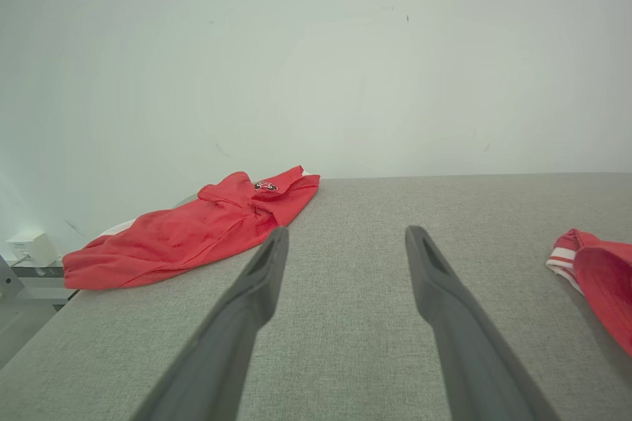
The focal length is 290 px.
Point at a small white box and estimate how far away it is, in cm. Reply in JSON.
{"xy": [29, 244], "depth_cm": 72.8}
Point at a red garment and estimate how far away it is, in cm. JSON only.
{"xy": [178, 238], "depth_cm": 32.1}
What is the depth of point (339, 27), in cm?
53.2
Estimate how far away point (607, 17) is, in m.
0.50
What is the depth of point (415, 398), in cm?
18.5
